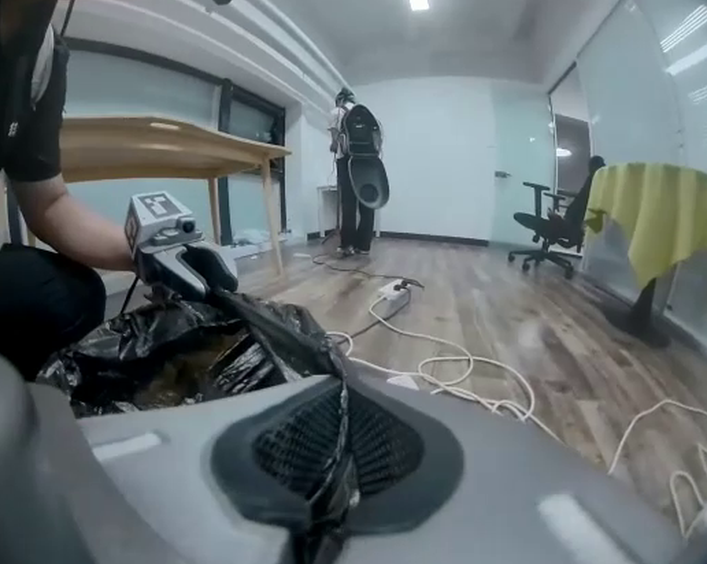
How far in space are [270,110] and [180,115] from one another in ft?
3.955

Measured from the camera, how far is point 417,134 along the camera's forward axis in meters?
2.570

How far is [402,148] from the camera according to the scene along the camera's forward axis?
2711 mm

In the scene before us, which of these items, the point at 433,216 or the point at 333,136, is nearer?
the point at 333,136

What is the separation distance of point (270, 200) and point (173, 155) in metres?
0.580

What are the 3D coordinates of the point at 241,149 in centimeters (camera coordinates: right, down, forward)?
(-56.3, -67.1, 84.9)

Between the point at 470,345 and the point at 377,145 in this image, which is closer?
the point at 470,345

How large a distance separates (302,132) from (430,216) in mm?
2163

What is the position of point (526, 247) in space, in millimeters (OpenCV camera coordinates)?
(2500, -482, 2458)

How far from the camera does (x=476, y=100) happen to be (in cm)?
210.5

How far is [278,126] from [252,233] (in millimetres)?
1538

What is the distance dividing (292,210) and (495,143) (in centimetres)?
300.3

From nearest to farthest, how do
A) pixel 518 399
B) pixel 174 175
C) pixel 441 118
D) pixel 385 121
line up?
pixel 518 399
pixel 174 175
pixel 441 118
pixel 385 121

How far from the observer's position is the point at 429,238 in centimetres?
299.5

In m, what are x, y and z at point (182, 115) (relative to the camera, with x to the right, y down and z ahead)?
(-1.518, -1.489, 1.177)

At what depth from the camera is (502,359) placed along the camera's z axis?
0.520 m

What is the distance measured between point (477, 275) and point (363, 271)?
2.646 feet

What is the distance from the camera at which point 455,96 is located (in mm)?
2186

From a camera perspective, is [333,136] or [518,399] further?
[333,136]

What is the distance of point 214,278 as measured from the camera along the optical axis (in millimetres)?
262

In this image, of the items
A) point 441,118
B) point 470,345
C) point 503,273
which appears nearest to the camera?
point 470,345

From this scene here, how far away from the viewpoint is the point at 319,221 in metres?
3.057

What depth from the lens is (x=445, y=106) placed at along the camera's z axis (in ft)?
7.506
